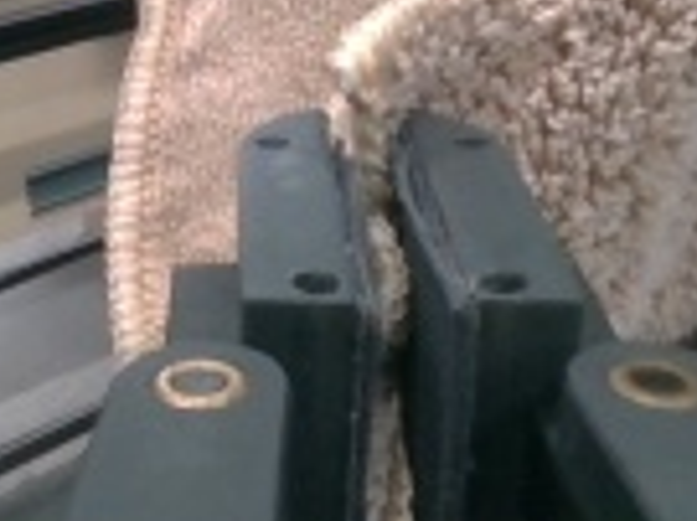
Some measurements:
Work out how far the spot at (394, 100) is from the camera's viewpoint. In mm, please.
Around 111 millimeters.
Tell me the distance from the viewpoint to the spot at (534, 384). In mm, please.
Around 78 millimeters.
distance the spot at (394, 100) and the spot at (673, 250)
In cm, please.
Around 7.7 centimeters.
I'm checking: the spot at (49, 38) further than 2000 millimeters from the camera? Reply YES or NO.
NO.
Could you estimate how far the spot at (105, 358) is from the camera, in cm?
Around 179.2 centimeters.
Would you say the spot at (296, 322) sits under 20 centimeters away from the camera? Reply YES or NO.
YES.
